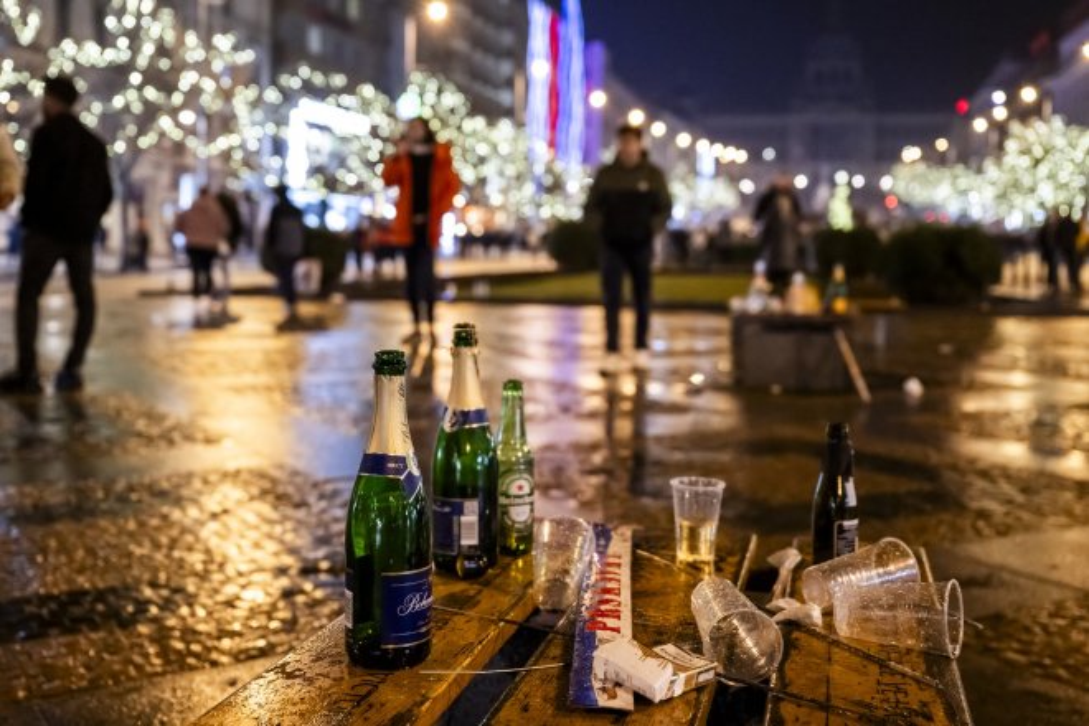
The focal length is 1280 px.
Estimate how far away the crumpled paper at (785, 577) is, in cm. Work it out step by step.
Endpoints: (784, 548), (784, 598)
True size ≈ 10.8 cm
Size in pixels = 598 − 548 = 50 px
Depth = focal length × true size / size in pixels = 1280 × 10.8 / 50 = 276.5 cm
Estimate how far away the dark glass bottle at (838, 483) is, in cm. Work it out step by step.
Endpoints: (835, 422), (835, 558)
True size ≈ 30.8 cm
Size in pixels = 558 − 422 = 136 px
Depth = focal length × true size / size in pixels = 1280 × 30.8 / 136 = 289.9 cm
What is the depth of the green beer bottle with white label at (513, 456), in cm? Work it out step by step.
Endpoints: (514, 378), (517, 555)
True size ≈ 38.4 cm
Size in pixels = √((517 − 514)² + (555 − 378)²) = 177 px
Depth = focal length × true size / size in pixels = 1280 × 38.4 / 177 = 277.7 cm
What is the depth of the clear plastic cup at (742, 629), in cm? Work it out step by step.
Endpoints: (691, 594), (776, 670)
True size ≈ 18.7 cm
Size in pixels = √((776 − 691)² + (670 − 594)²) = 114 px
Depth = focal length × true size / size in pixels = 1280 × 18.7 / 114 = 210.0 cm
